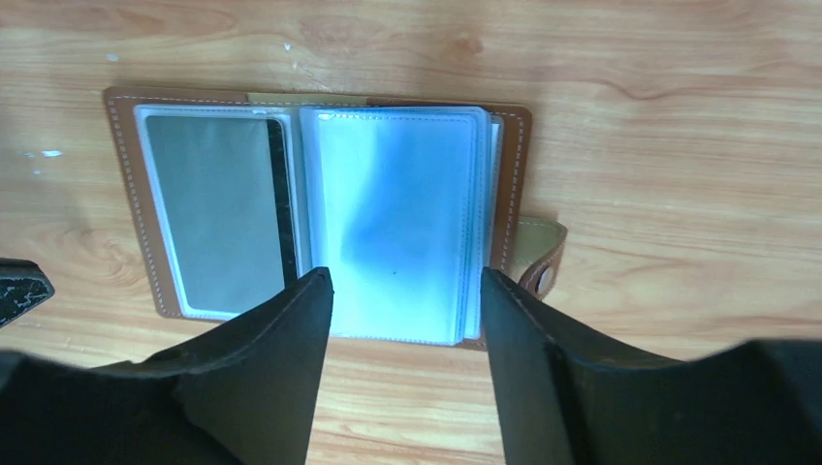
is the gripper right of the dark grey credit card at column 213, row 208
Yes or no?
yes

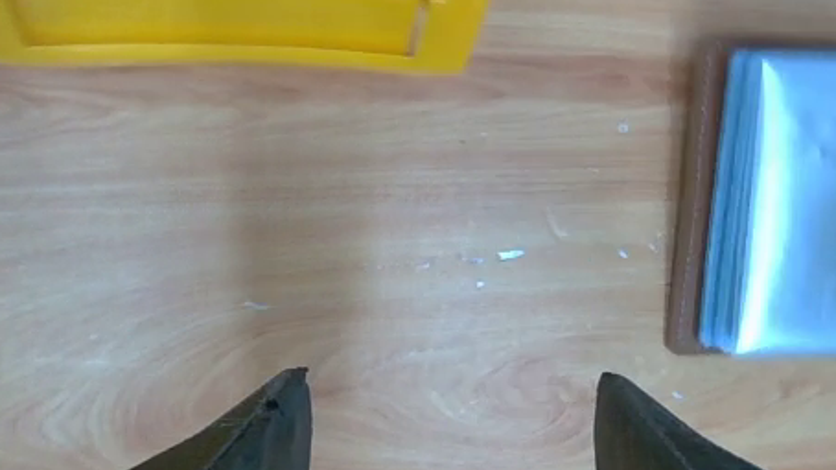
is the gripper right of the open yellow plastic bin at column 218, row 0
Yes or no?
yes

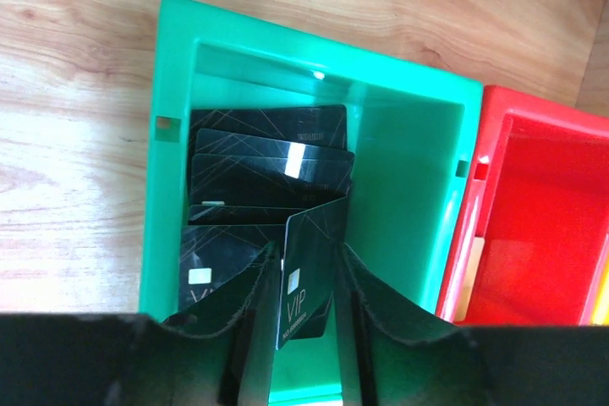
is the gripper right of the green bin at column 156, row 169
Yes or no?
yes

